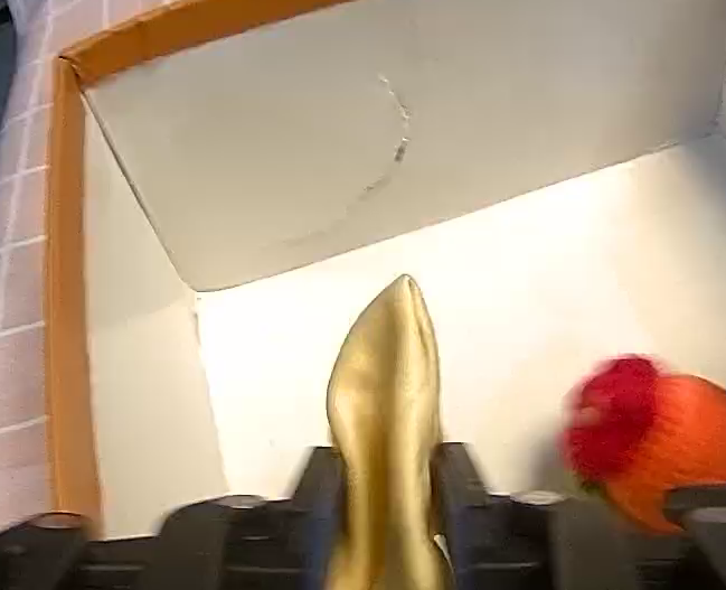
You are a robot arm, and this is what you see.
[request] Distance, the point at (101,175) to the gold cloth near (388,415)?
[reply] Approx. 136 mm.
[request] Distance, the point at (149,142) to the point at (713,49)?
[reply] Approx. 200 mm.
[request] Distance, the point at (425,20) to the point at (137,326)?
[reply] Approx. 126 mm.
